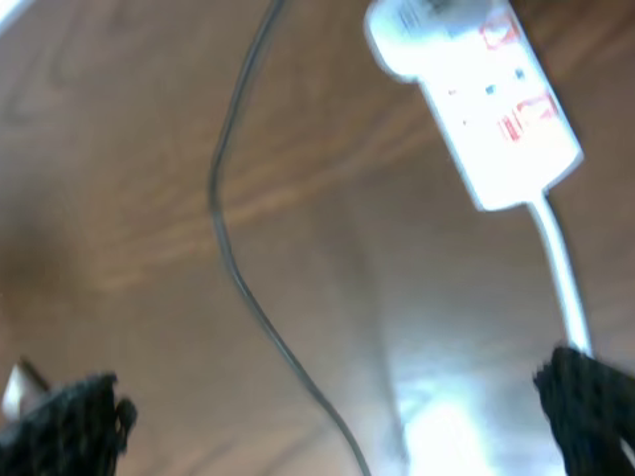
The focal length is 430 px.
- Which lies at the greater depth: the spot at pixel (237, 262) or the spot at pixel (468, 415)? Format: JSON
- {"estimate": "spot at pixel (237, 262)"}
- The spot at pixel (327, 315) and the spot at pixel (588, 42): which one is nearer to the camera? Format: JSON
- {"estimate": "spot at pixel (588, 42)"}
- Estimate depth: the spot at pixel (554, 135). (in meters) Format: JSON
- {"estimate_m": 0.263}
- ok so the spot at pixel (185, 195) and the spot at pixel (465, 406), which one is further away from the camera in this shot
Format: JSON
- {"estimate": "spot at pixel (185, 195)"}
